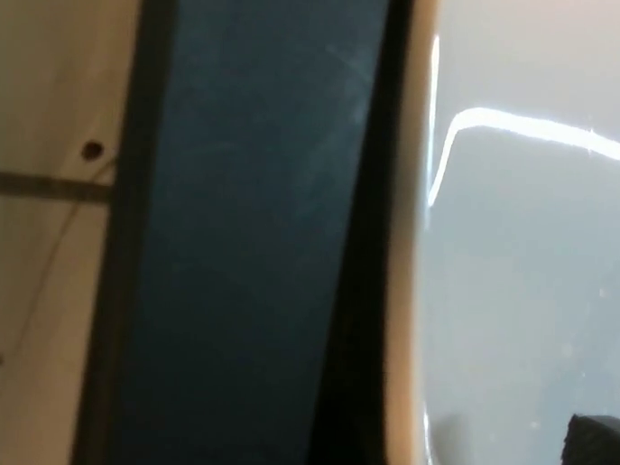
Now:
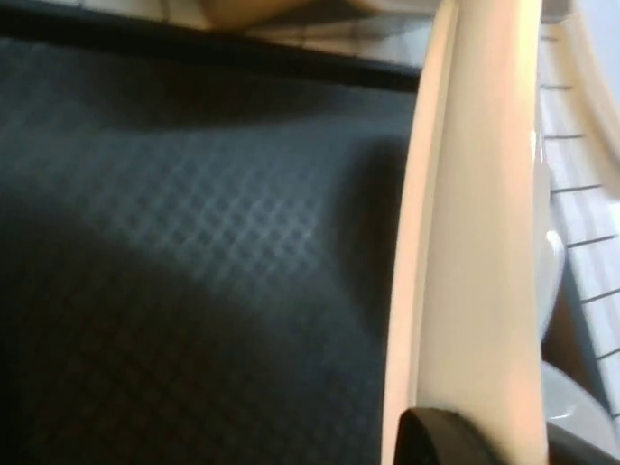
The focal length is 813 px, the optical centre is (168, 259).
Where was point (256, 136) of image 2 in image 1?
out of view
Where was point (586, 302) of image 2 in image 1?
out of view
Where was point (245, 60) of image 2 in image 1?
out of view
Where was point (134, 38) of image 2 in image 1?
out of view
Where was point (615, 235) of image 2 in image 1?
out of view
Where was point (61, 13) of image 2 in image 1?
out of view
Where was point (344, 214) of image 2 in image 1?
out of view
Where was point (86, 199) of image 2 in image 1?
out of view
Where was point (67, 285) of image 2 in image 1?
out of view
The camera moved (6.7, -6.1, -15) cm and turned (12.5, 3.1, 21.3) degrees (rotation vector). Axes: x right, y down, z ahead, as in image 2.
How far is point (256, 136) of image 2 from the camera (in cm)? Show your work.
Same point in image 1: out of view, so can't triangulate
Depth by eye ≈ 38.3 cm
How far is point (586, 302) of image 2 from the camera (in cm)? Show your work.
Same point in image 1: out of view, so can't triangulate
Depth by eye ≈ 58.2 cm
